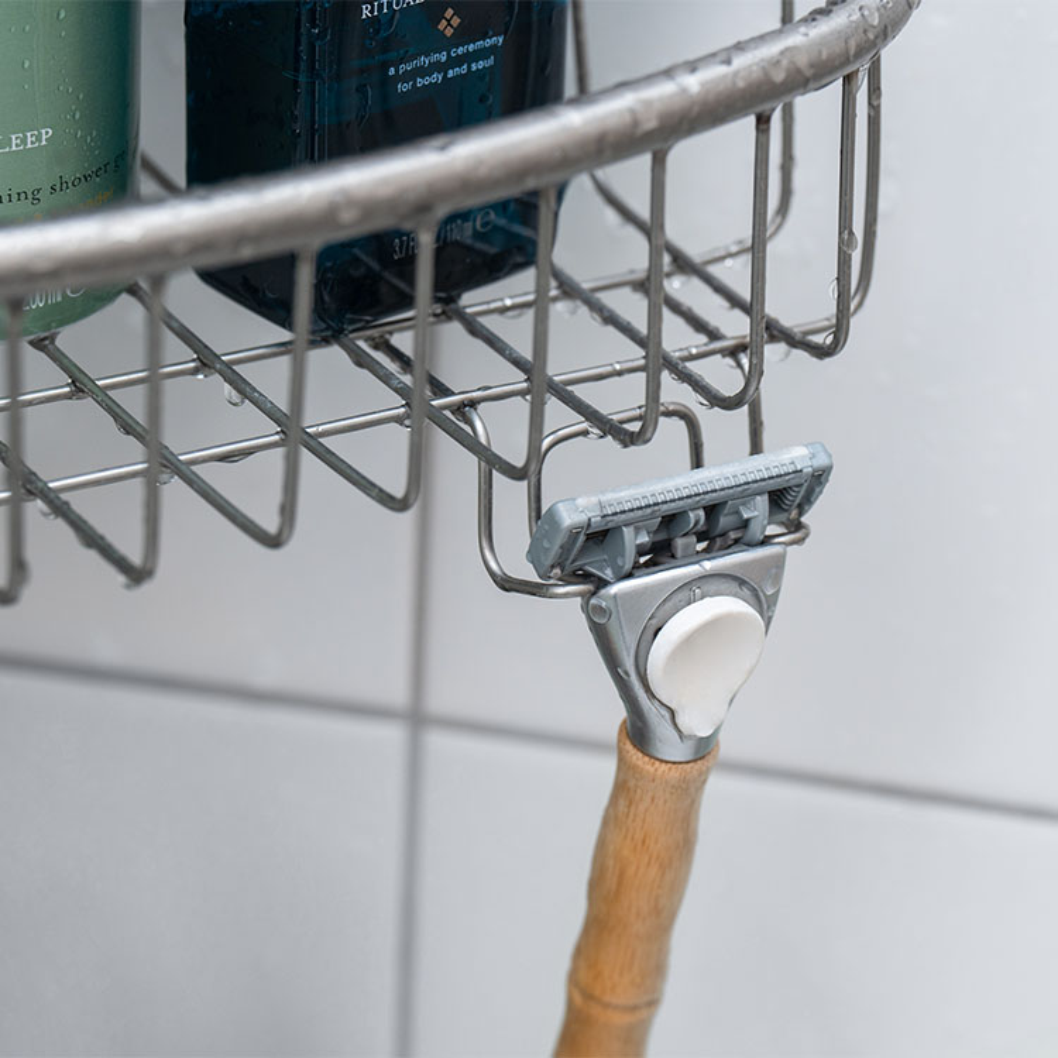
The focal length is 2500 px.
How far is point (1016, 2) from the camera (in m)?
0.39
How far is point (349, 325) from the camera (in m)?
0.35
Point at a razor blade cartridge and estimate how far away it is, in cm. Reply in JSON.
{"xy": [679, 515], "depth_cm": 32.9}
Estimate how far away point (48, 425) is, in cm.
43.8
